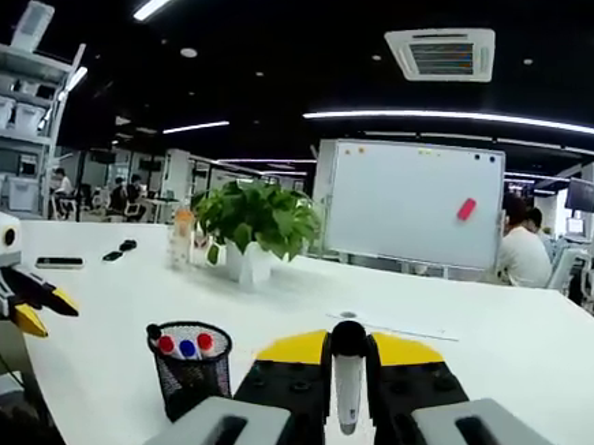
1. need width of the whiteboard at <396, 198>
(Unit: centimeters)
roughly 58.1 centimeters
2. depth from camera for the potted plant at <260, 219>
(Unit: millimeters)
roughly 738 millimeters
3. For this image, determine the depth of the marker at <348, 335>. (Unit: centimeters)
roughly 11.1 centimeters
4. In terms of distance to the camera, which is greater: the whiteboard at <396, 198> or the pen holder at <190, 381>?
the whiteboard
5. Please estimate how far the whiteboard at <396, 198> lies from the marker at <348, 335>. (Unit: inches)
roughly 53.6 inches
